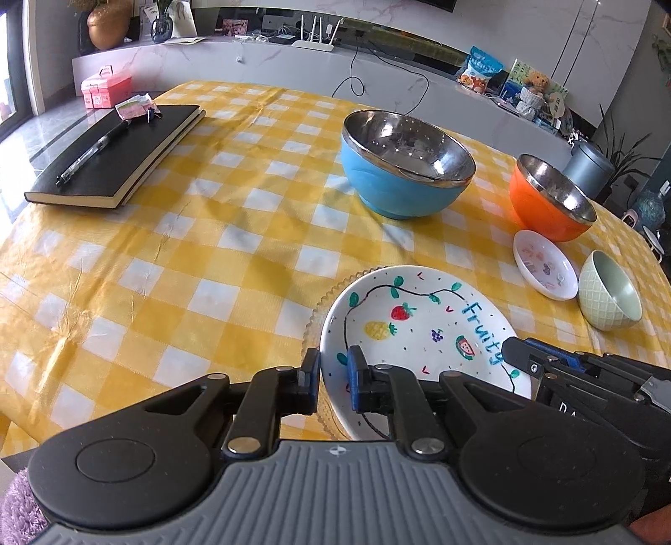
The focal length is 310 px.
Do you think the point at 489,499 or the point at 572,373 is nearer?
the point at 489,499

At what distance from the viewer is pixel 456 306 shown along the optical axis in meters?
0.19

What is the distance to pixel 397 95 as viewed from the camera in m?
1.24

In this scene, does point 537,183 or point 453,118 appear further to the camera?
point 453,118

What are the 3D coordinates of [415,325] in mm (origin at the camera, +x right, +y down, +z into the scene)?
(48, 27, 185)

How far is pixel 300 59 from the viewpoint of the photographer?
1151 mm

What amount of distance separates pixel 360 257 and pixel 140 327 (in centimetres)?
16.5

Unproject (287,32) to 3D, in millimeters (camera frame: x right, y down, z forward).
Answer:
(-249, -1256, 1207)

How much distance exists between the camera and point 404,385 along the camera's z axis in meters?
0.09

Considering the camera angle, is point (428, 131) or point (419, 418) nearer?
point (419, 418)

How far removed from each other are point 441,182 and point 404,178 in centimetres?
2.9

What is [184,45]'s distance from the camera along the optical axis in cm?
108.8

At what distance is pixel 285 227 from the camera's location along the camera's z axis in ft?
0.80

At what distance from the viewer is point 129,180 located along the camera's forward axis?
0.709 feet

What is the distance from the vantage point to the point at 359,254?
24.0 centimetres

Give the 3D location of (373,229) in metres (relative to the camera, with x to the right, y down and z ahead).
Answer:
(0.031, -0.043, 0.262)

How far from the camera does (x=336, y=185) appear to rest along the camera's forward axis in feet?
0.96

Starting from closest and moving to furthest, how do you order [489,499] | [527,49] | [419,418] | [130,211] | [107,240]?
[489,499], [419,418], [107,240], [130,211], [527,49]

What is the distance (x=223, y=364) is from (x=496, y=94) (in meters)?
1.80

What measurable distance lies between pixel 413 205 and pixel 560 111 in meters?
1.74

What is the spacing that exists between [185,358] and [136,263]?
86 millimetres

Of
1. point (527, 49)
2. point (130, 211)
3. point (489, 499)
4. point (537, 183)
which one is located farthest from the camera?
point (527, 49)

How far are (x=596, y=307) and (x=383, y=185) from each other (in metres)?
0.24
